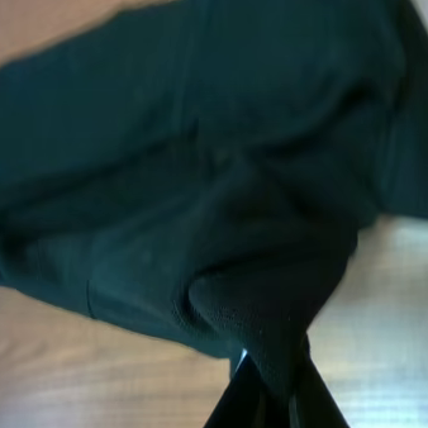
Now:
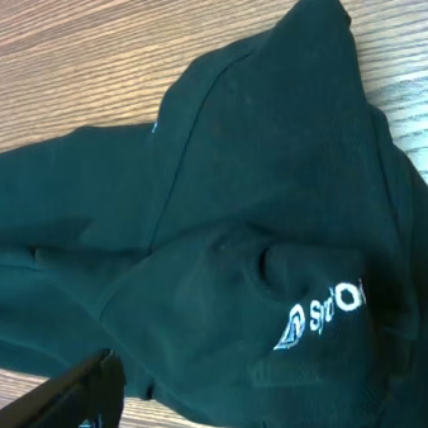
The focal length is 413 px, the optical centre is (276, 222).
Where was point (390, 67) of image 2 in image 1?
out of view
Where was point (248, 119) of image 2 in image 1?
out of view
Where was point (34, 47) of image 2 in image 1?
out of view
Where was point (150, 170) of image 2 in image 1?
[183, 32]
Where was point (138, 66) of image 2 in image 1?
out of view
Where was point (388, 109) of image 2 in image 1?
out of view
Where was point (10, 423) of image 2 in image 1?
on the gripper
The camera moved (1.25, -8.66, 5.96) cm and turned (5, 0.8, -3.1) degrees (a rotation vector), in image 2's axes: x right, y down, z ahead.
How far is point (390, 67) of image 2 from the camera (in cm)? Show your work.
Same point in image 1: out of view, so can't triangulate
Depth ≈ 21.4 cm
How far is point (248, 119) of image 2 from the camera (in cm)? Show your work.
Same point in image 1: out of view, so can't triangulate
Depth ≈ 20.9 cm
